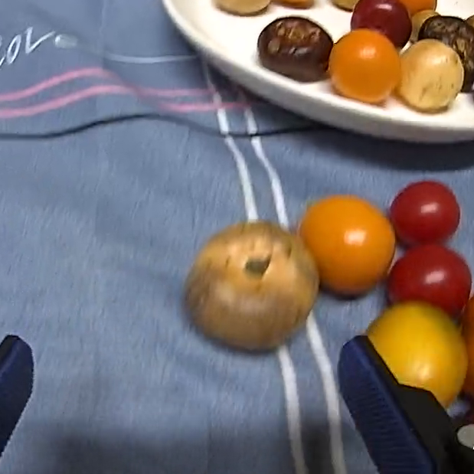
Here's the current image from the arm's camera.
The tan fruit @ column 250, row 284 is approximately forty-one millimetres in width.
